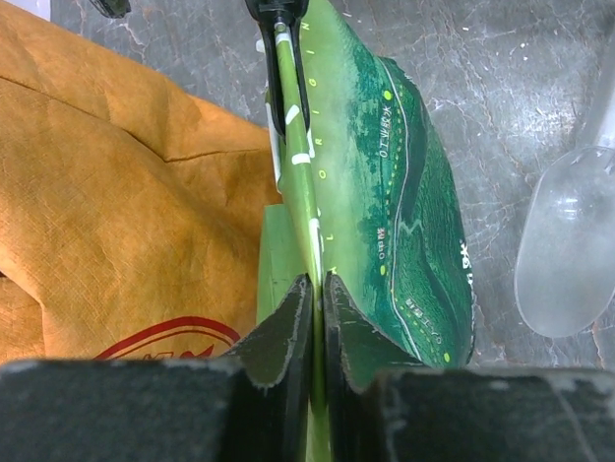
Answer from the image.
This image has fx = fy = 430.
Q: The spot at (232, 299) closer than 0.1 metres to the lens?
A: No
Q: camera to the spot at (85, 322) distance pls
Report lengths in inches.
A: Estimated at 7.1 inches.
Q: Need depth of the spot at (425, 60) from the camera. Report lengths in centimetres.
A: Close to 33.2 centimetres.
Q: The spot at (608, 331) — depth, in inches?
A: 11.0 inches from the camera.
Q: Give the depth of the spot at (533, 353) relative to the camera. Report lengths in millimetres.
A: That's 297 millimetres.
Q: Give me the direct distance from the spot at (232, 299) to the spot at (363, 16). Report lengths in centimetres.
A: Around 25.8 centimetres.
